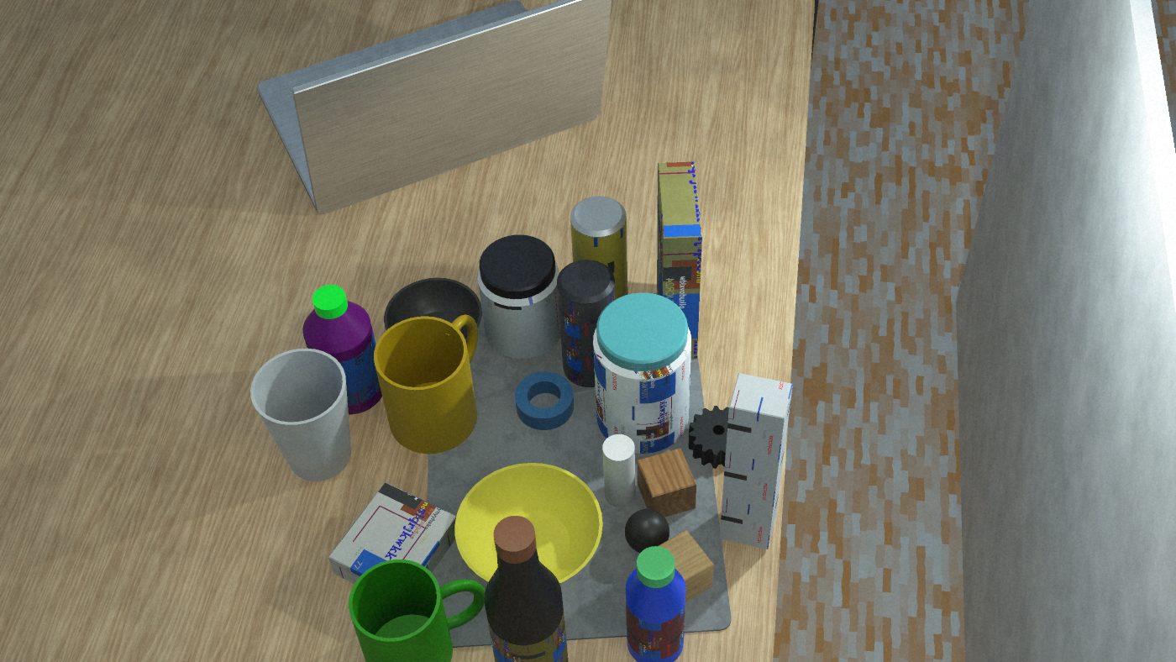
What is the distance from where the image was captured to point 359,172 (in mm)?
1532

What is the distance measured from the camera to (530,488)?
1319mm

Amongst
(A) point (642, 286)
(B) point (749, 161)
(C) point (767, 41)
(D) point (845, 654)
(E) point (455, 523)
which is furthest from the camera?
(D) point (845, 654)

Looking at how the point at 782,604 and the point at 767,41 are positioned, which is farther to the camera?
the point at 782,604

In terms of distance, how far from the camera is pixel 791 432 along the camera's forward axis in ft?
7.538

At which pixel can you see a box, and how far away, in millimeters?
(679,241), 1293 millimeters

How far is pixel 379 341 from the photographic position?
1324 mm

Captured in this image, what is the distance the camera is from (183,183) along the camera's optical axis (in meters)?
1.607

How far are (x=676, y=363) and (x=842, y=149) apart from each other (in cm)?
152.0

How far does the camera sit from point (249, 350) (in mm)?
1455

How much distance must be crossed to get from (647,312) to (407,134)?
1.252 ft

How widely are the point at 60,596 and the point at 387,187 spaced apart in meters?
0.548

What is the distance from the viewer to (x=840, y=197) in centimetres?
261.5

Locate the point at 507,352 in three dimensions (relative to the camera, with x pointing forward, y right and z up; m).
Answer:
(1.424, -0.079, -0.021)

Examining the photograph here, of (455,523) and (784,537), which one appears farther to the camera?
(784,537)

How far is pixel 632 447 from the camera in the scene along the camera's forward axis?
127.2 centimetres

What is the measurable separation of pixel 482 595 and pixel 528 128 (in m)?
0.594

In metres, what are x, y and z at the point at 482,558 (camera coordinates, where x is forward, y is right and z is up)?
(1.280, -0.093, -0.200)
